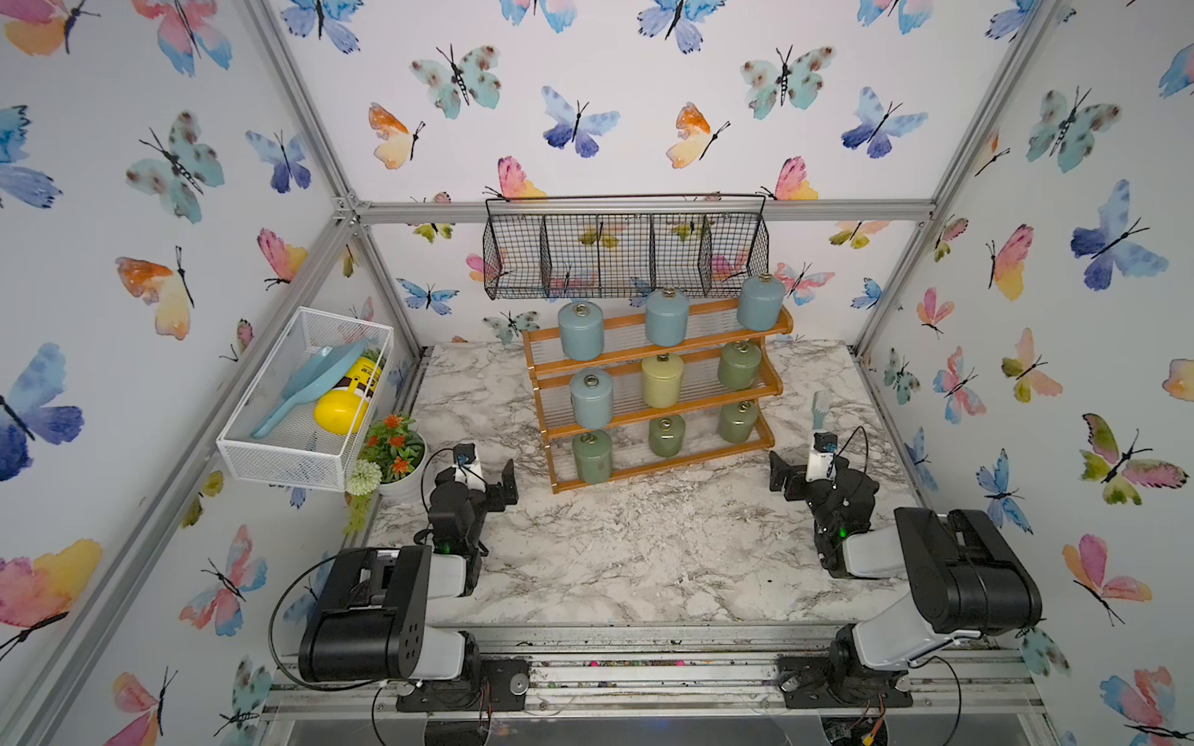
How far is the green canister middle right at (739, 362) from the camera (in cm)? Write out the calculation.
Edge pixels: (739, 339), (739, 385)
Actual size ≈ 9.2 cm
Apparent size = 385 - 339 = 46 px
Focal length ≈ 470 px
Distance = focal length × actual size / apparent size = 470 × 9.2 / 46 = 94.0 cm
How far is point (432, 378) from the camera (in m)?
1.186
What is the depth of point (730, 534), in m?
0.921
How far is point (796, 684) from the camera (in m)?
0.747
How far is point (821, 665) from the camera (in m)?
0.765
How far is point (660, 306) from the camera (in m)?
0.805
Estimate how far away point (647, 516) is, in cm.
94.6
